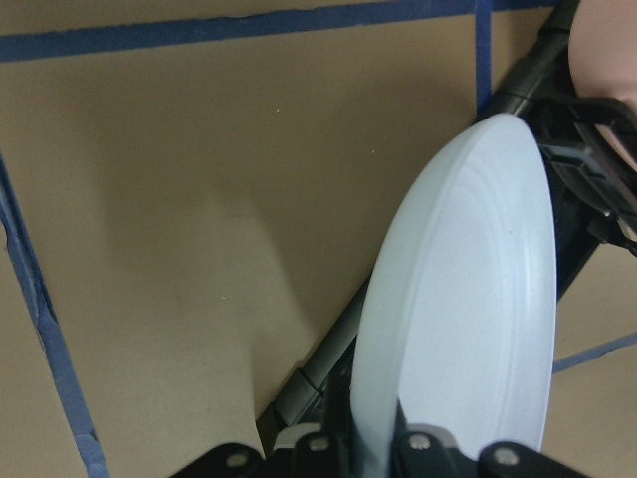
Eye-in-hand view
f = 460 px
the spot at pixel [57, 181] camera range:
8 inches
range to the spot at pixel [337, 417]:
5 inches
lens-to-spot at pixel [42, 35] distance:
7 inches
camera-nearest of the spot at pixel [320, 355] and the spot at pixel [421, 336]:
the spot at pixel [421, 336]
the spot at pixel [145, 358] camera distance:
9 inches
the spot at pixel [109, 210] camera range:
8 inches
